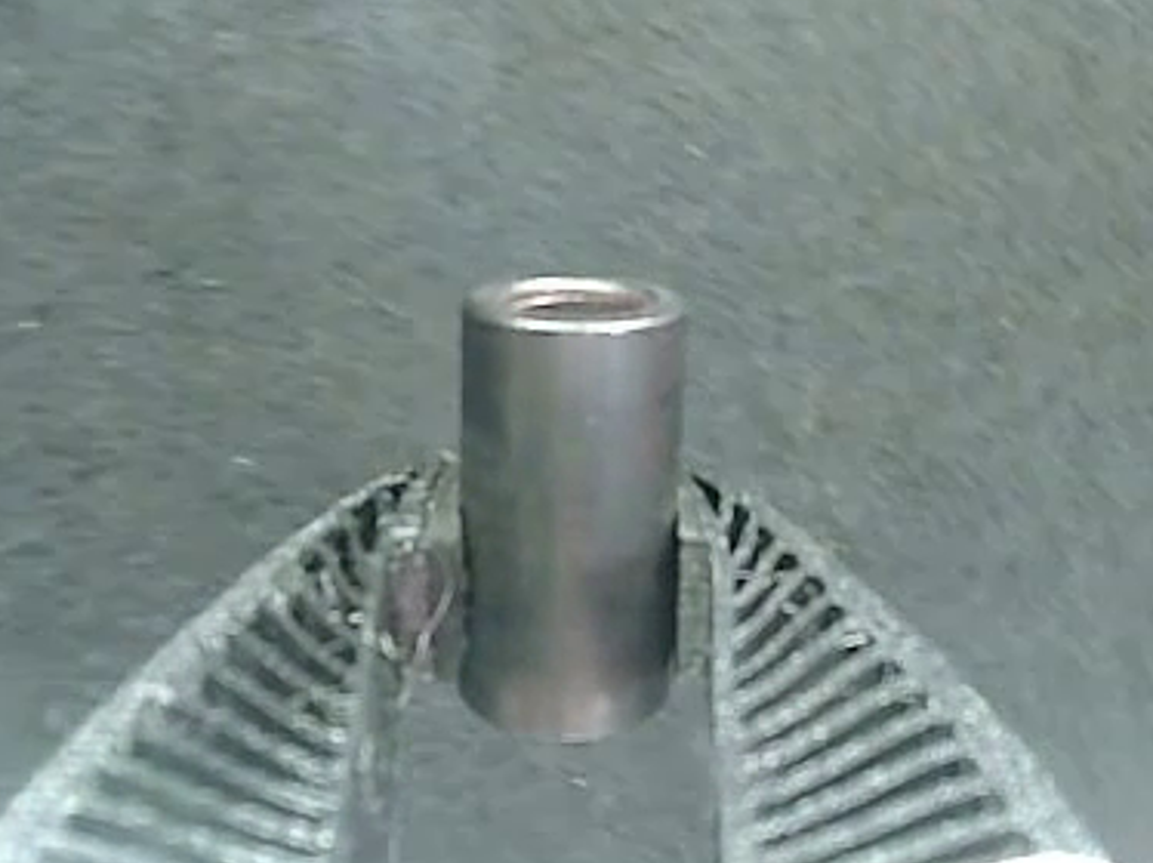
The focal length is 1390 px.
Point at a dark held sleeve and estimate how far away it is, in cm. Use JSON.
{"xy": [571, 445], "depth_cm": 11.6}
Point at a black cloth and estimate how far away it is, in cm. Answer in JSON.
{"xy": [1009, 13], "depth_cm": 19.8}
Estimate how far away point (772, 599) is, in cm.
11.2
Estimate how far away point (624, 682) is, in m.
0.123
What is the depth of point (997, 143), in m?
0.191
